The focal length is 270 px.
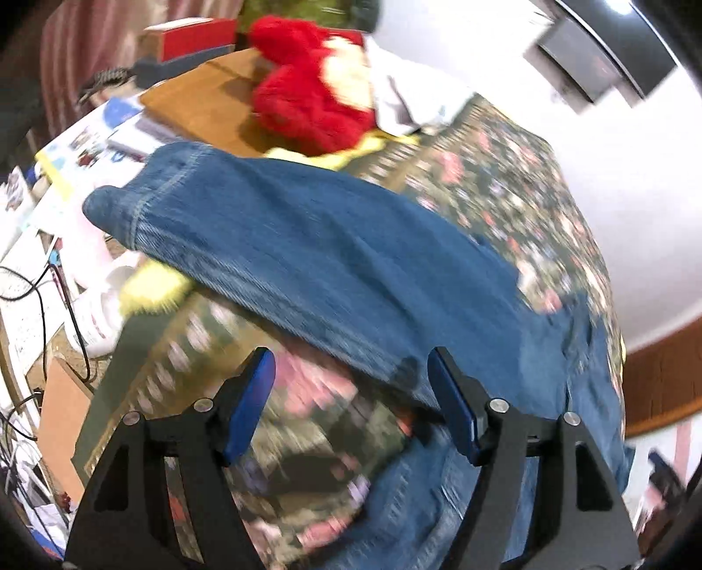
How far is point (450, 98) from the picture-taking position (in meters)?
0.487

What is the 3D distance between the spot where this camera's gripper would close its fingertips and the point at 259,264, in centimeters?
6.3

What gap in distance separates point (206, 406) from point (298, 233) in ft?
0.337

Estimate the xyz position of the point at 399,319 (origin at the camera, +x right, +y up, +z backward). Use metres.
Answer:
(0.027, -0.021, -0.152)

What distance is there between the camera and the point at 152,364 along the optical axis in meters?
0.113

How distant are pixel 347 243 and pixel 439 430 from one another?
6.14 inches

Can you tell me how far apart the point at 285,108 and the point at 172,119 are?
0.180m

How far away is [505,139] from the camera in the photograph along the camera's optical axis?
494 millimetres

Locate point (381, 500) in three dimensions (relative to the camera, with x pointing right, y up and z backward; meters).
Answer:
(0.020, -0.149, -0.140)

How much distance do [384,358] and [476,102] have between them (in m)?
0.695

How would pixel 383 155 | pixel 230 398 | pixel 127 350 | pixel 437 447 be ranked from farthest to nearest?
pixel 383 155 > pixel 437 447 > pixel 127 350 > pixel 230 398

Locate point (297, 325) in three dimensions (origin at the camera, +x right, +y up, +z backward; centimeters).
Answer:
(-2.7, -2.1, -13.1)

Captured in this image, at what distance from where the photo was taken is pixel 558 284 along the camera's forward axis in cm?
33.9

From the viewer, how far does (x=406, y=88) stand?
15.15 inches

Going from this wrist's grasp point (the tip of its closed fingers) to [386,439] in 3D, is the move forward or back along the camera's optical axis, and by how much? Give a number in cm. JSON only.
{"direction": "forward", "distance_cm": 2.6}

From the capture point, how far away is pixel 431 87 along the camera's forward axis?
17.92 inches

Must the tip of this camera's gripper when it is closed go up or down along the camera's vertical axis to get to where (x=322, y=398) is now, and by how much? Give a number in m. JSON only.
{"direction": "down", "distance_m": 0.027}

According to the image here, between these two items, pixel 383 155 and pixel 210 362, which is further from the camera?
pixel 383 155

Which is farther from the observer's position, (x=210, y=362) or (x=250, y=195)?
(x=250, y=195)

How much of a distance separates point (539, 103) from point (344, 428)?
1580mm

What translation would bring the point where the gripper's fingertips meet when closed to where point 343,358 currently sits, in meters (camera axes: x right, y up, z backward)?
(-0.004, -0.004, -0.006)

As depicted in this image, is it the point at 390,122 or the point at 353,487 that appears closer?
the point at 353,487

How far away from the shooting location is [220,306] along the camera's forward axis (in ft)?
0.407

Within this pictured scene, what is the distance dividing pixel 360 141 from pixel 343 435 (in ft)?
1.161

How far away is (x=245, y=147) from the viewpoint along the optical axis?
11.96 inches

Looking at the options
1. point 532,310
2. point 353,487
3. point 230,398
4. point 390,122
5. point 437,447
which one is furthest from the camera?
point 390,122

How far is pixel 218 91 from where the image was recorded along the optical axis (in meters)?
0.311
